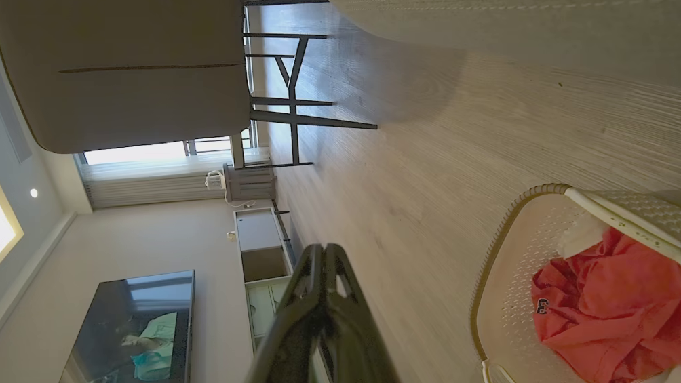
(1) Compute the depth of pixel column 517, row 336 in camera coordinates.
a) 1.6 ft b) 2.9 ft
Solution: a) 1.6 ft
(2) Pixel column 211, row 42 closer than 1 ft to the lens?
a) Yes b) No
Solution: b) No
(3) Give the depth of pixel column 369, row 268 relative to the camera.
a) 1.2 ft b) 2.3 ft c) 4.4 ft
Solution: c) 4.4 ft
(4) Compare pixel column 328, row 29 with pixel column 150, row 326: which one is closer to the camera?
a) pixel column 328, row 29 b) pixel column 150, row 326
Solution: a) pixel column 328, row 29
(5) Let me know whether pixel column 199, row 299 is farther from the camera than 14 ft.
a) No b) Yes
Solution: a) No
